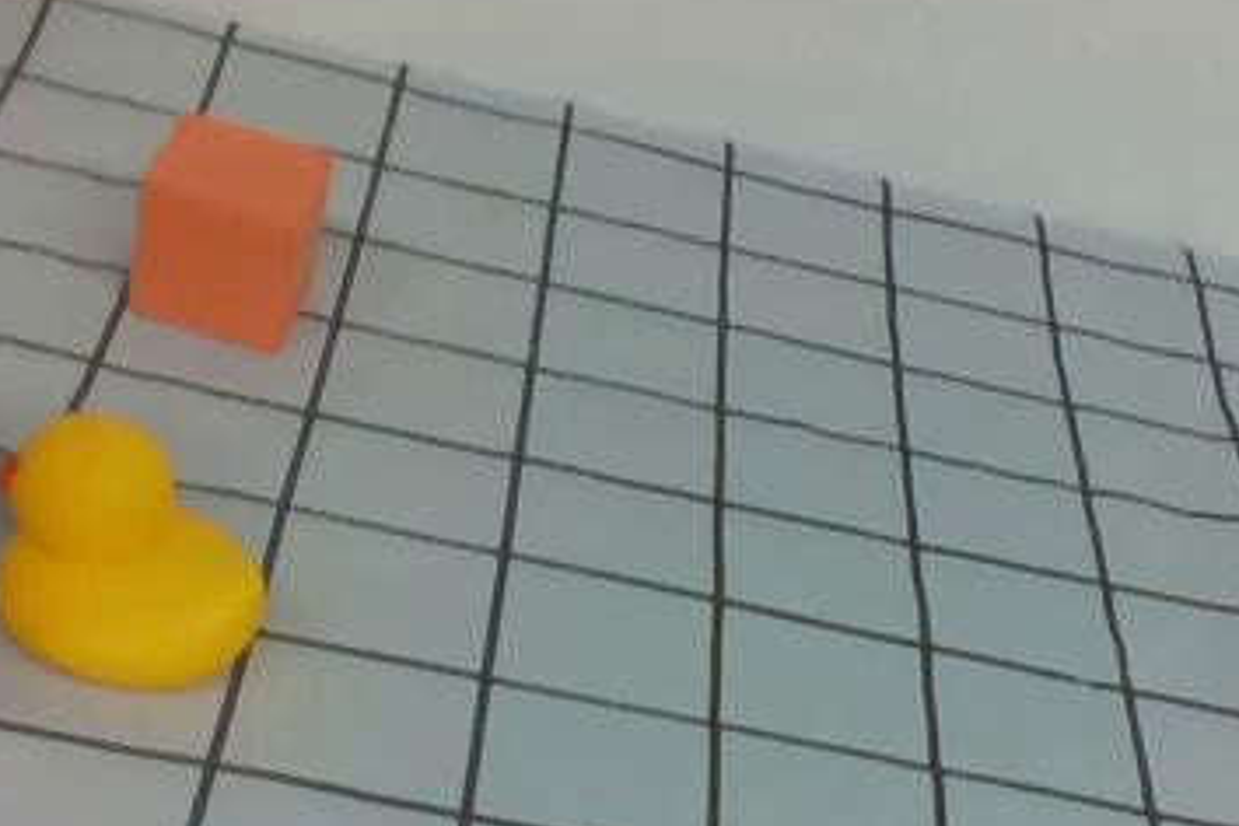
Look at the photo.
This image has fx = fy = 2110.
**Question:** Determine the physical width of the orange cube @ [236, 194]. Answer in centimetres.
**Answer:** 3 centimetres

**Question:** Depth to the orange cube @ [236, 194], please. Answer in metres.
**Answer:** 0.42 metres

